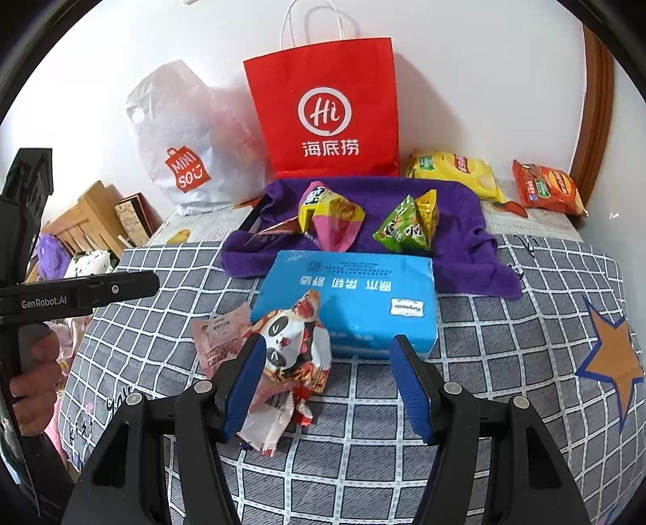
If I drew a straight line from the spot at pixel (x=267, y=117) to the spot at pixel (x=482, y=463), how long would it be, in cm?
It's about 51.8 centimeters.
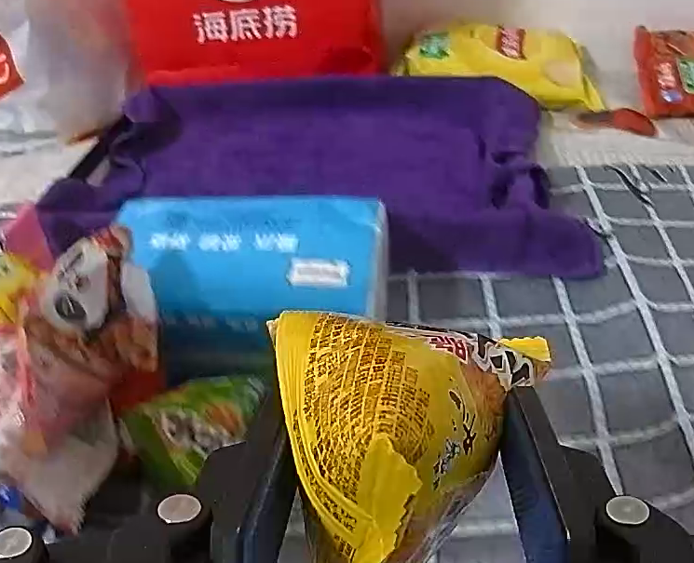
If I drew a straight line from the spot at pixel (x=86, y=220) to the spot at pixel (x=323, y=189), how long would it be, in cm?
It's about 16.7 centimeters.
